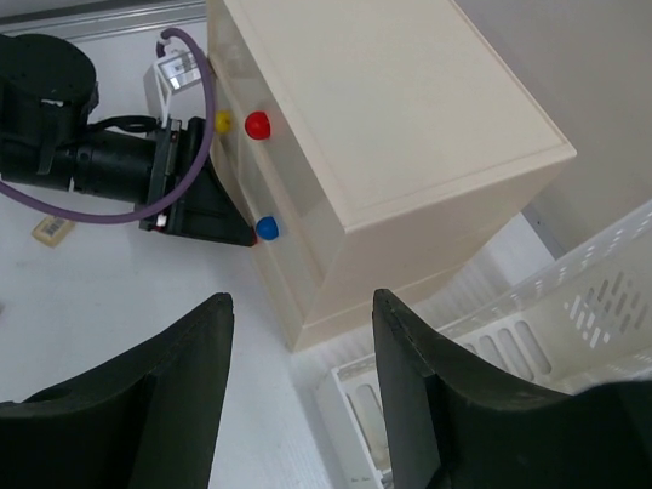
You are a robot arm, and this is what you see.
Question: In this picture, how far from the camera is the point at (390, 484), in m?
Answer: About 0.393 m.

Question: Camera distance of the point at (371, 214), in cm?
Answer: Its depth is about 25.5 cm.

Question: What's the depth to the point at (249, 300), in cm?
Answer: Roughly 47.3 cm from the viewpoint.

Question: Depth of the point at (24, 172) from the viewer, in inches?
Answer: Estimated at 13.5 in.

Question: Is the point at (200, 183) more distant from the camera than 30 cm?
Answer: Yes

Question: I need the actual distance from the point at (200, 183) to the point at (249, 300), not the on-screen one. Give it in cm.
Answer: Just about 13.5 cm.

